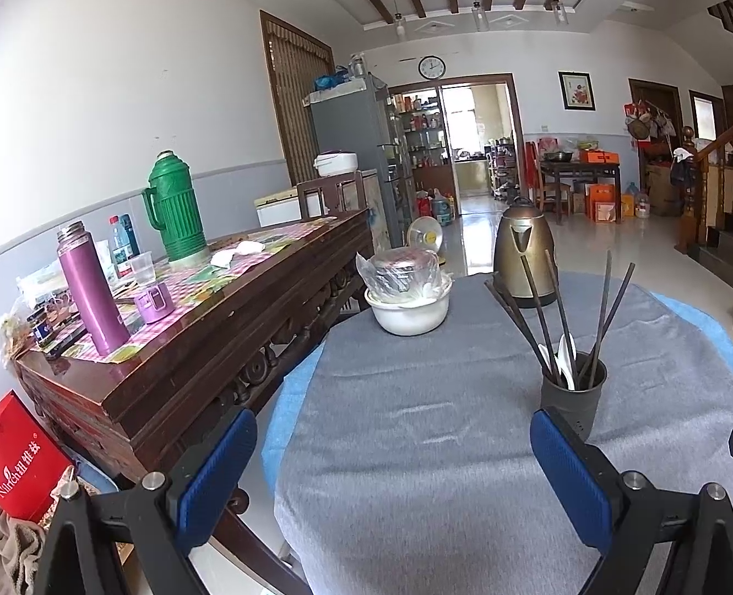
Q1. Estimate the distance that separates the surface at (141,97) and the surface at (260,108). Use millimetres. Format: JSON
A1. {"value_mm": 1109}

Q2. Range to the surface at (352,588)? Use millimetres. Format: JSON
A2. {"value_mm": 238}

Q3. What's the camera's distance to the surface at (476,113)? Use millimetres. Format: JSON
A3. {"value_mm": 4052}

